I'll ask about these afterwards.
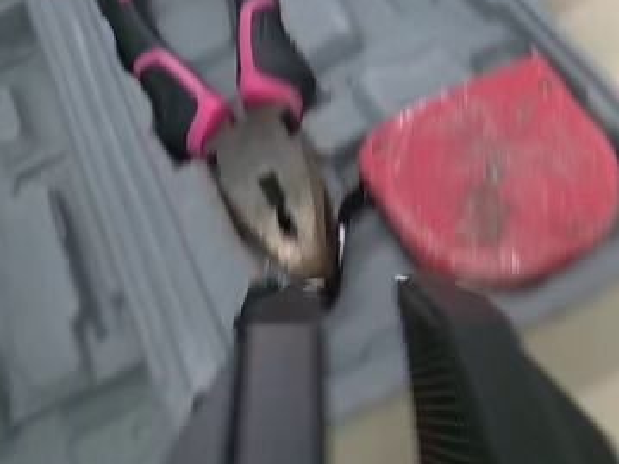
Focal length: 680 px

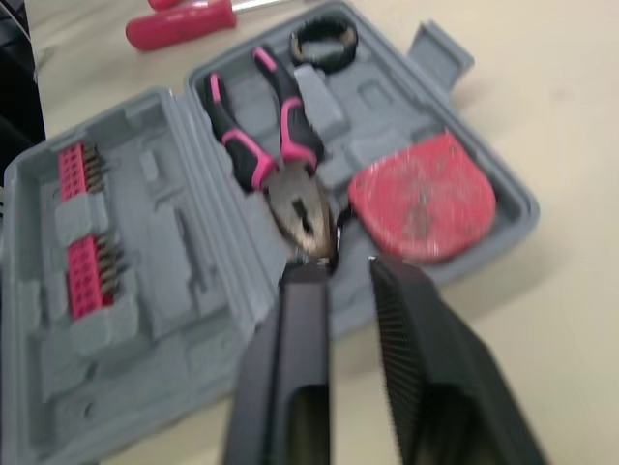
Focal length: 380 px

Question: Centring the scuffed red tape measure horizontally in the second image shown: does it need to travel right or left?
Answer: left

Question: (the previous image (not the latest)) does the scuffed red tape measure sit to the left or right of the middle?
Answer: right

